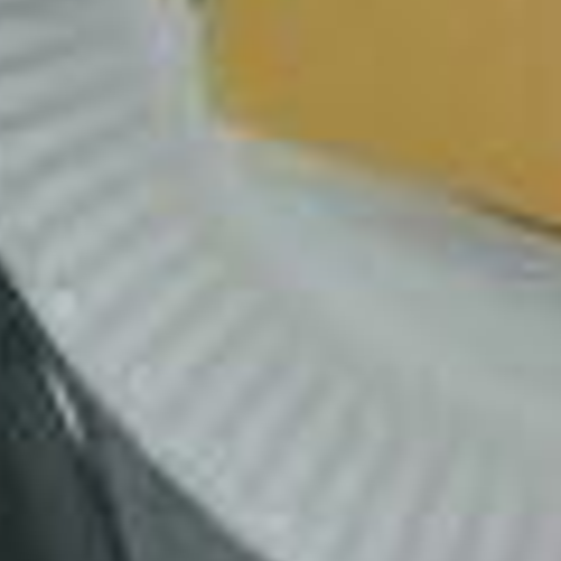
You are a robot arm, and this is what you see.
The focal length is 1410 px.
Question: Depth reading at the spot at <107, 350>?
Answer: 22.8 centimetres

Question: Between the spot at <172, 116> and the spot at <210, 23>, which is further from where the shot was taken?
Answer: the spot at <172, 116>

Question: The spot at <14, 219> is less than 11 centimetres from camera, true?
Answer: no

